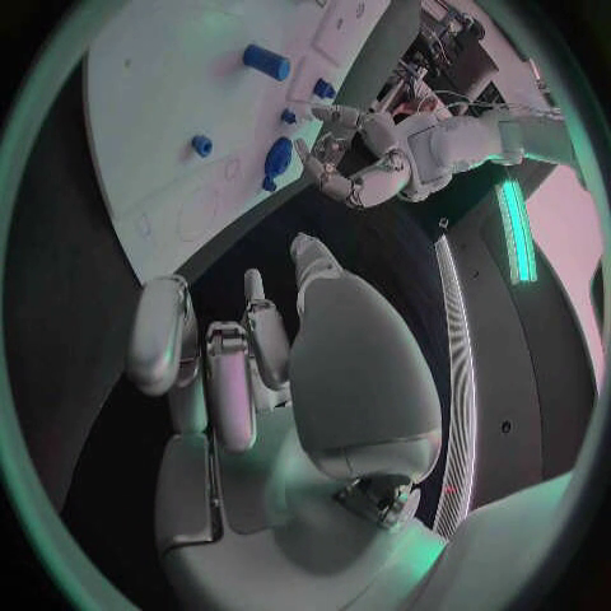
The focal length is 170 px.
Which is farther out, the spot at x=172, y=222 or the spot at x=169, y=269? the spot at x=169, y=269
Estimate the real-world distance between the spot at x=169, y=269 and the spot at x=205, y=133. I need it in meters. Roughly is fine. 0.14m
Camera-to-spot at x=220, y=147 range? I need it in meters. Roughly is fine. 0.14m
So how far away from us is the spot at x=242, y=168 in this picture? I need it in meters. Roughly is fine. 0.20m
what is distance between the spot at x=203, y=154 and the spot at x=172, y=222
I need it in meters. Roughly is fine. 0.08m
